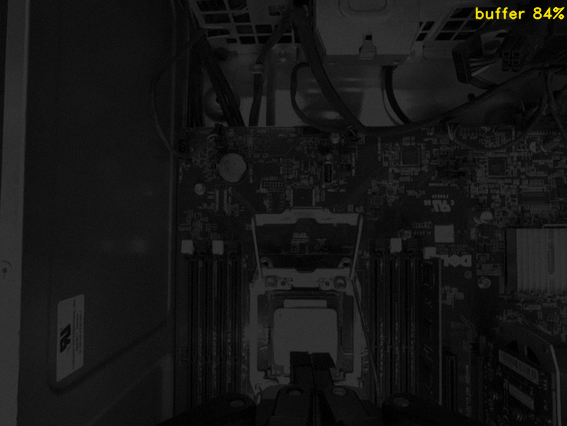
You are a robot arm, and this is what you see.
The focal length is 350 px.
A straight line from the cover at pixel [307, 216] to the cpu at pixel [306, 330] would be 3.0 inches long.
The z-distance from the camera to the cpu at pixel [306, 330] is 9.1 inches.
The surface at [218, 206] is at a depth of 9.7 inches.
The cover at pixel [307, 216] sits 9.5 inches from the camera.
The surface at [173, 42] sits 9.5 inches from the camera.
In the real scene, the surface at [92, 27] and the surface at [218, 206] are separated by 5.0 inches, point to point.
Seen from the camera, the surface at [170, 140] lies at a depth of 9.4 inches.
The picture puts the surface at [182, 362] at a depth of 9.5 inches.
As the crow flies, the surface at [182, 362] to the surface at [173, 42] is 8.8 inches.
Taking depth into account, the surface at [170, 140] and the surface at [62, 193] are 4.6 inches apart.
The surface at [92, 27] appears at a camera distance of 5.9 inches.
